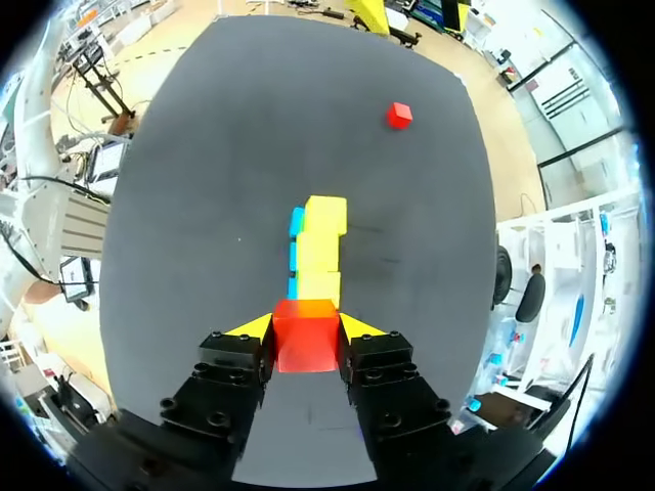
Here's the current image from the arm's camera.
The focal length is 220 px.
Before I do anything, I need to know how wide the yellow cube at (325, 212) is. ~0.033 m
